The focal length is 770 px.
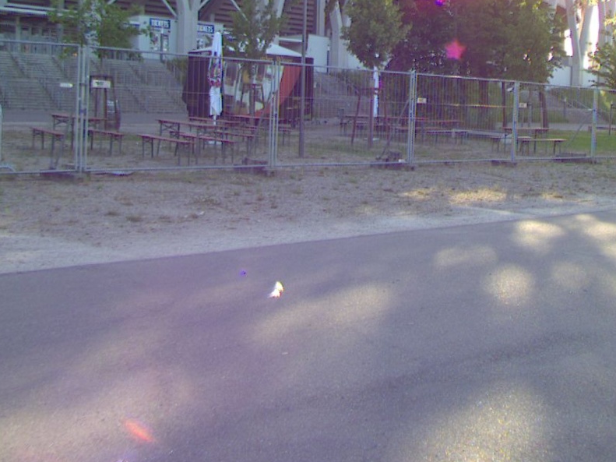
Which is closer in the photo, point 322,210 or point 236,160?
point 322,210

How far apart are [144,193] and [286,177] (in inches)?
127

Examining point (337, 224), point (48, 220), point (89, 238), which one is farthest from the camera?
point (337, 224)

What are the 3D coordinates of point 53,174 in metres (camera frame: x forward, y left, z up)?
(11.76, 3.81, 0.83)

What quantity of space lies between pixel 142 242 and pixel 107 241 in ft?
1.05

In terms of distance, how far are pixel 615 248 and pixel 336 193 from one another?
4.47 metres

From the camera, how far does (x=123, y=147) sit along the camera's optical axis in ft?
58.3

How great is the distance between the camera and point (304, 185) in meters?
12.2

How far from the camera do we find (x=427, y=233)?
836 cm

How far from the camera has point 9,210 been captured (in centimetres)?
856

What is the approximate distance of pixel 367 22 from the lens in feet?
69.3

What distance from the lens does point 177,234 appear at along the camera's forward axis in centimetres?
785

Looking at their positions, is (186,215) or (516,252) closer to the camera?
(516,252)

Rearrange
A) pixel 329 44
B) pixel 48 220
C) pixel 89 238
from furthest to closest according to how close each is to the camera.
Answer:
pixel 329 44
pixel 48 220
pixel 89 238

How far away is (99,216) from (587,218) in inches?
240

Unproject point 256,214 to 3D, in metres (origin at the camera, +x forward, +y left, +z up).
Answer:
(9.16, 0.60, 0.20)

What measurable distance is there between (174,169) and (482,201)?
5.60m

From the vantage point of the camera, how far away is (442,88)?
1300 inches

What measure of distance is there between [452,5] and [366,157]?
1685 cm

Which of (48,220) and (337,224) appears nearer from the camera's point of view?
(48,220)

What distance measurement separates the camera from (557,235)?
8.50 metres

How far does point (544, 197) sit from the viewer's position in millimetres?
12255

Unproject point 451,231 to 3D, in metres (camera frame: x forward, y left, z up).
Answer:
(8.70, -1.62, 0.01)
